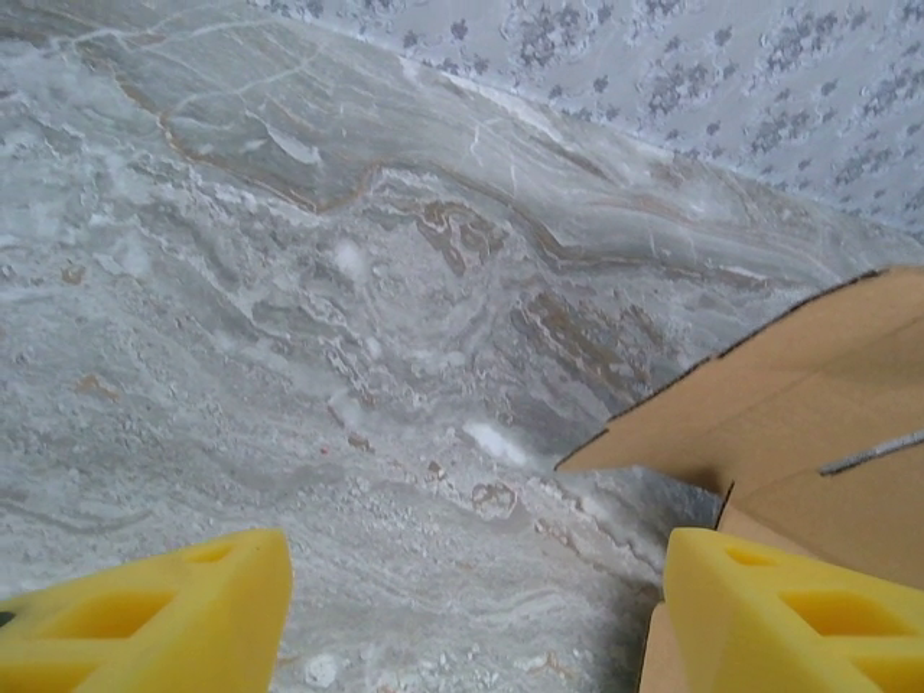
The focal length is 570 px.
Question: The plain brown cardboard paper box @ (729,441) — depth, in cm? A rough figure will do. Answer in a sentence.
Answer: The depth of the plain brown cardboard paper box is 23 centimetres.

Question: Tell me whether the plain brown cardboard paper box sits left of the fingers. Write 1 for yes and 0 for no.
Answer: 0

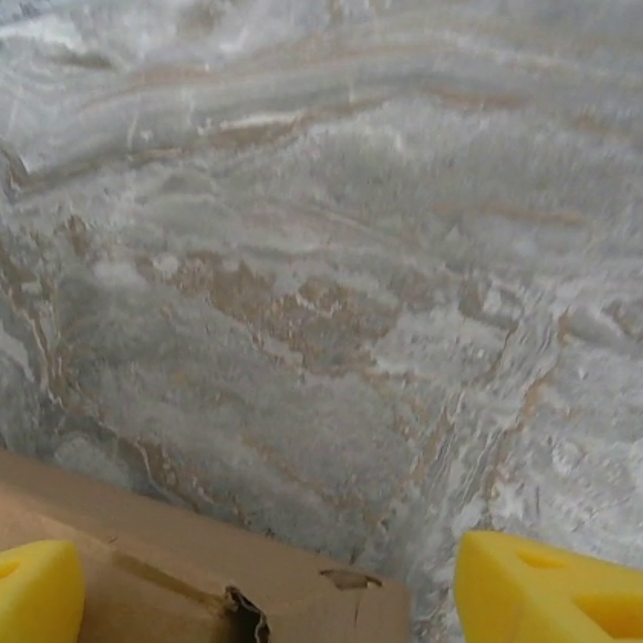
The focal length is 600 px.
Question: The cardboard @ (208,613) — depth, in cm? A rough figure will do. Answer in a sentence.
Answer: The depth of the cardboard is 9 centimetres.

